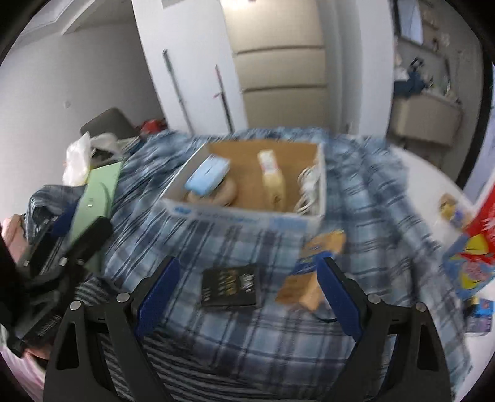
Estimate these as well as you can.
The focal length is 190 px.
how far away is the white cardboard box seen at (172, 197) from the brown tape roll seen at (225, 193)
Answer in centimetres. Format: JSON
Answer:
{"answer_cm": 9.3}
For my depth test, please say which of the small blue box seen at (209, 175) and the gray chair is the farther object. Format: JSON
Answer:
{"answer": "gray chair"}
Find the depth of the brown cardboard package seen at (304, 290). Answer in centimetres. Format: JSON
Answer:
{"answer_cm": 14.9}
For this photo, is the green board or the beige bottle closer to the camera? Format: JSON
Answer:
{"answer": "green board"}
